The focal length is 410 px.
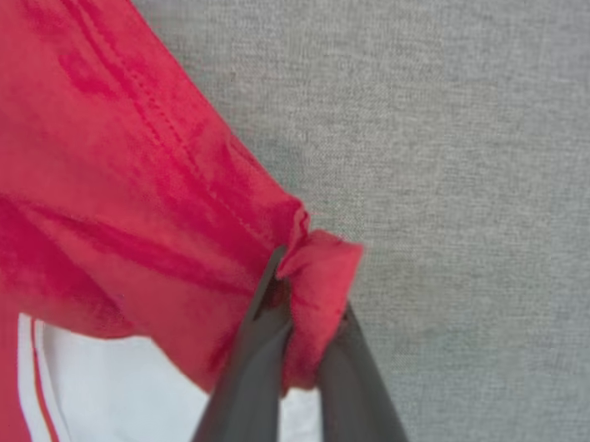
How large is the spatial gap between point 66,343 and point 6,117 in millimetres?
82

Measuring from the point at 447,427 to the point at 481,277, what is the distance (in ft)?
0.215

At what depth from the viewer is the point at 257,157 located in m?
0.132

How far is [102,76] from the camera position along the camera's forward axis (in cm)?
12.5

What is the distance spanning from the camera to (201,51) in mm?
127

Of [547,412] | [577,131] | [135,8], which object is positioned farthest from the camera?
[547,412]

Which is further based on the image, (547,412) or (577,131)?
(547,412)

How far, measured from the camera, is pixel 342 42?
0.130 metres

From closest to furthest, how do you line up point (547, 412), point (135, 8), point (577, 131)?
point (135, 8) < point (577, 131) < point (547, 412)

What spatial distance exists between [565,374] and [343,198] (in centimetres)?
11.7

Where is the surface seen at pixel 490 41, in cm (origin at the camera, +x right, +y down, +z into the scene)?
(6.4, -5.9, 13.4)

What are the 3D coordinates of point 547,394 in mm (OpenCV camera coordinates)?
(102, 70, 166)

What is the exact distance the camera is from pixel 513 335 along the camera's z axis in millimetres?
158

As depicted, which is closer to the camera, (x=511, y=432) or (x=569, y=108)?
(x=569, y=108)

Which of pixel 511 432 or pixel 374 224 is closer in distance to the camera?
pixel 374 224

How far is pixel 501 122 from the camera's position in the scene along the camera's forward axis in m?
0.139

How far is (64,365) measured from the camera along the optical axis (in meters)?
0.150

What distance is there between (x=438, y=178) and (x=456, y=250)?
27 millimetres

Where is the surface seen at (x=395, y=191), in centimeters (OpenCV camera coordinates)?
(3.4, -1.0, 14.1)

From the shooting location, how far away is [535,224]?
14.8cm

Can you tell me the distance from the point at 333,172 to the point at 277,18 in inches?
2.03

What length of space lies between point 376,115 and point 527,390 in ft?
0.413

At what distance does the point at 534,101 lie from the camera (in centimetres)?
13.9
